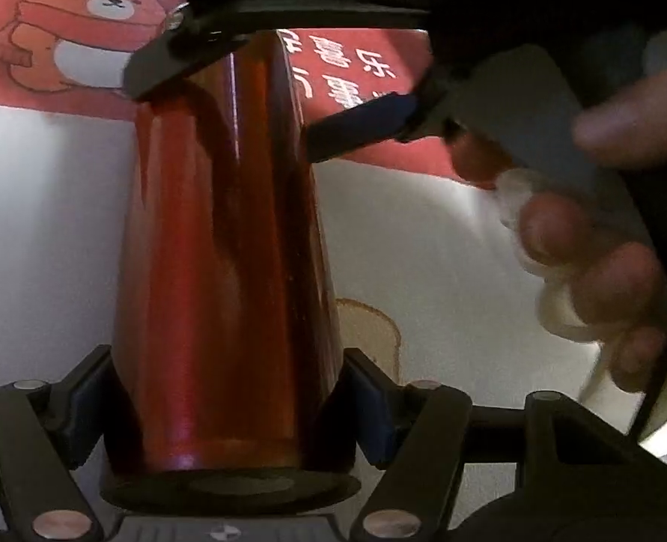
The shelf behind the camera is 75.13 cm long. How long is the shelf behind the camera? The shelf is 75.13 cm long.
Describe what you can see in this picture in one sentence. A shiny red cylinder stands between black gripper jaws on a pale surface with a printed cartoon animal and white characters, while a person's hand is visible on the right.
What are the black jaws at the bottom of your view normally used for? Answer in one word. Gripping
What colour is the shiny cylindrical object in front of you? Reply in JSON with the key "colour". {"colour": "red"}
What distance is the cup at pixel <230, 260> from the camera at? about 12.6 centimetres
